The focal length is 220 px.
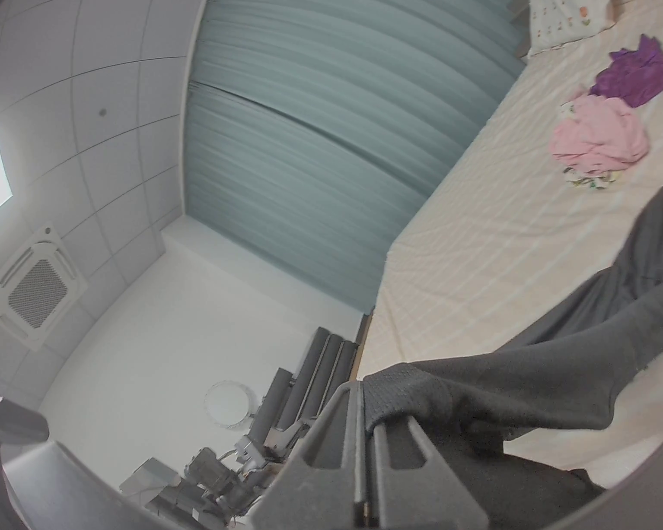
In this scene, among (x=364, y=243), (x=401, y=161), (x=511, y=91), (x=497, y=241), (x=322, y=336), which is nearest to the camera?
(x=497, y=241)

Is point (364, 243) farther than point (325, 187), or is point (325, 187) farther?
point (364, 243)

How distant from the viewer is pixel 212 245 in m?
2.742

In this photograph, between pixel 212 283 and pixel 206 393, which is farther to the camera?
pixel 212 283

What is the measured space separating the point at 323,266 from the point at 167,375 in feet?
7.011

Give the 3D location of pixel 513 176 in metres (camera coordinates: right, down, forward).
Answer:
(0.583, -0.295, 0.552)

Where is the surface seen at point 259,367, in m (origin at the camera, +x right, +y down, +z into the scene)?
(-0.824, 1.146, 2.353)

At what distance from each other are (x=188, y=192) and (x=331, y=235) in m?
2.009

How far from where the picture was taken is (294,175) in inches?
78.63

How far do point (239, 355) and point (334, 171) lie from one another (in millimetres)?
2175

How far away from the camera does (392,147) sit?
1545mm

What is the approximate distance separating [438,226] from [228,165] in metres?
2.164

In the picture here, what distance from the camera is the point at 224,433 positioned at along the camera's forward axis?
182.3 centimetres

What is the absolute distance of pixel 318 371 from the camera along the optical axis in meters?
2.267

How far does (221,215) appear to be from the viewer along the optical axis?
2.658 metres

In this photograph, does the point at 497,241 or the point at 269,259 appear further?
the point at 269,259

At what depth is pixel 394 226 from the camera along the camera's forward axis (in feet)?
6.487

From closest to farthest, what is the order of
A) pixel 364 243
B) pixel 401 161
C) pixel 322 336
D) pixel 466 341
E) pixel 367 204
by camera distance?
pixel 466 341
pixel 401 161
pixel 367 204
pixel 364 243
pixel 322 336

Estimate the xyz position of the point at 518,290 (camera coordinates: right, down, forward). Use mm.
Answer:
(396, 54, 375)

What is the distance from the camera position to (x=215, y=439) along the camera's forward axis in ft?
5.763

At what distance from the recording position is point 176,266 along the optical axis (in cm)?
273.2

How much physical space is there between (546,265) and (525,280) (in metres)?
0.056

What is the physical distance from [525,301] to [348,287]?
7.848 feet
